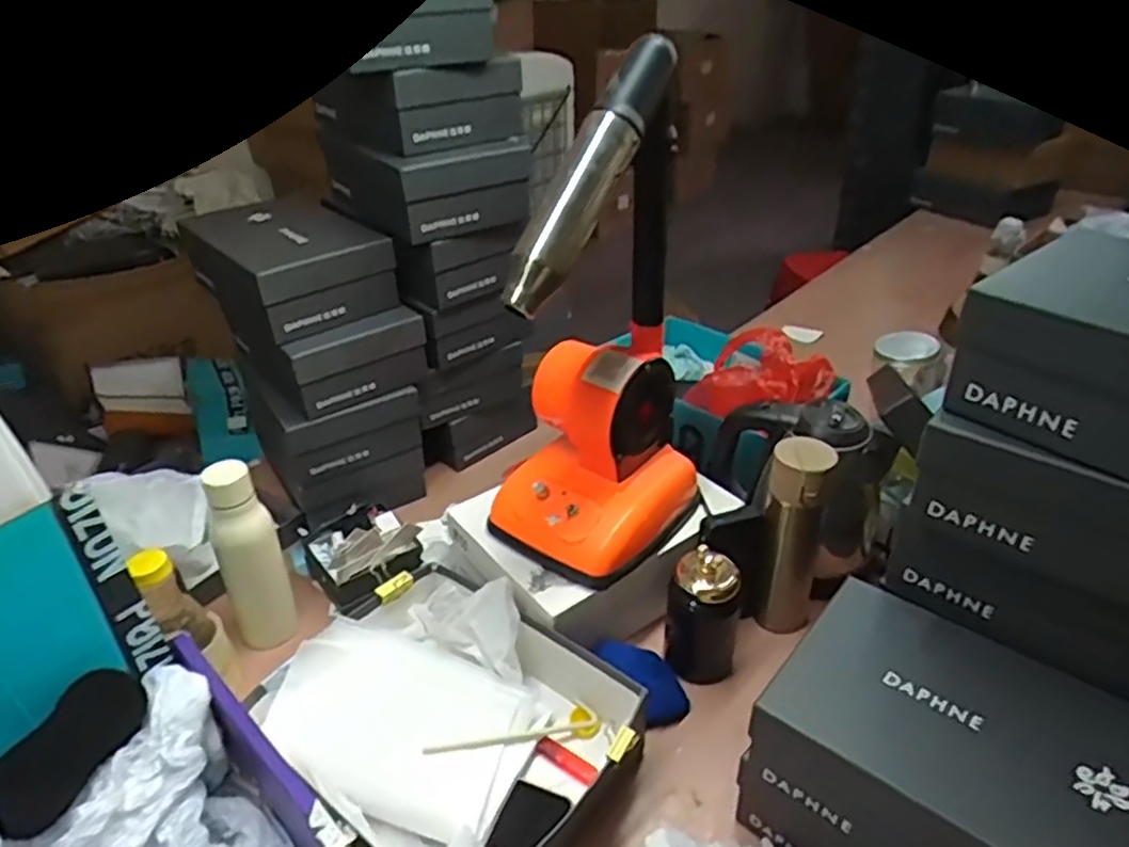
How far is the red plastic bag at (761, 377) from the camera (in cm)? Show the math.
Opposite edges: (683, 398), (836, 373)
Real size ≈ 21.5 cm
Size in the image = sqrt((836 - 683)^2 + (398 - 373)^2) = 155 px
Focal length ≈ 740 px
Distance from the camera = focal length * real size / size in the image = 740 * 21.5 / 155 = 102.6 cm
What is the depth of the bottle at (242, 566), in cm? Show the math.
Opposite edges: (221, 460), (279, 645)
Real size ≈ 22.0 cm
Size in the image = sqrt((279 - 221)^2 + (645 - 460)^2) = 194 px
Distance from the camera = focal length * real size / size in the image = 740 * 22.0 / 194 = 83.9 cm
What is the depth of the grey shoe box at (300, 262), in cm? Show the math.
Opposite edges: (188, 258), (396, 258)
Real size ≈ 28.3 cm
Size in the image = 396 - 188 = 208 px
Distance from the camera = focal length * real size / size in the image = 740 * 28.3 / 208 = 100.7 cm
